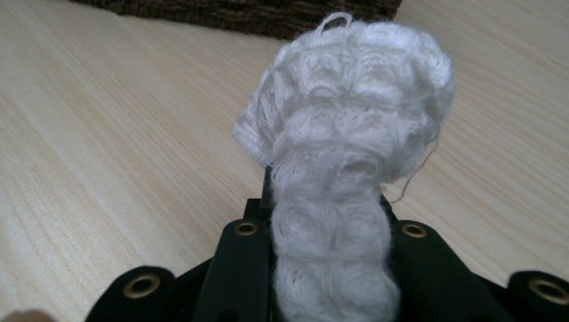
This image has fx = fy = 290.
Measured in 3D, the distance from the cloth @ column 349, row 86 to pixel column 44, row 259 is 14.4 centimeters.
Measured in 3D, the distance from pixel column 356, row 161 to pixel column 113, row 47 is 19.0 centimeters.
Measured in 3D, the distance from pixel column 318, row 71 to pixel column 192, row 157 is 10.7 centimeters.
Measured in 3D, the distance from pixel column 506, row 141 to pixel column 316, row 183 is 18.9 centimeters.
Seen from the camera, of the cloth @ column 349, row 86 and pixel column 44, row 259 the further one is pixel column 44, row 259.
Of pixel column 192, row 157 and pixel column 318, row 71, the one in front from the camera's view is pixel column 318, row 71.
